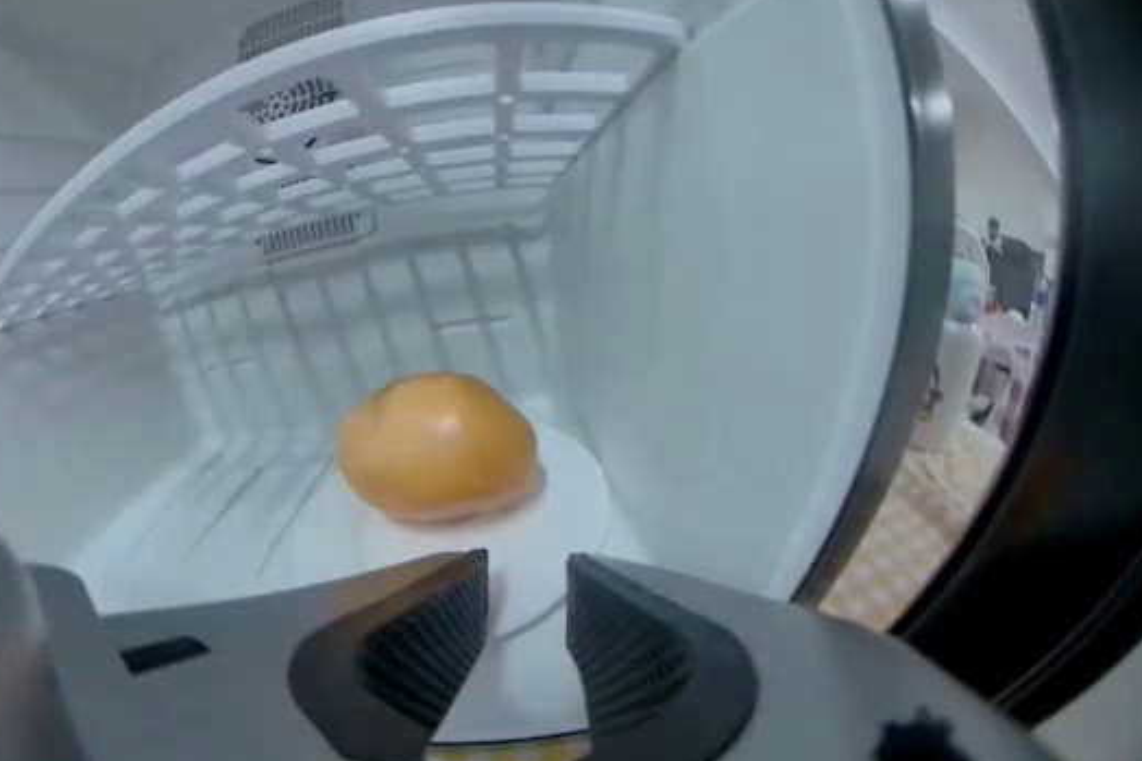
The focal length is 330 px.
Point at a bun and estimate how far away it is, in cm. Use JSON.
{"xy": [439, 441], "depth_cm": 11.7}
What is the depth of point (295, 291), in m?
0.198
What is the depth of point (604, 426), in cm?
15.7
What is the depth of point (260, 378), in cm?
21.4
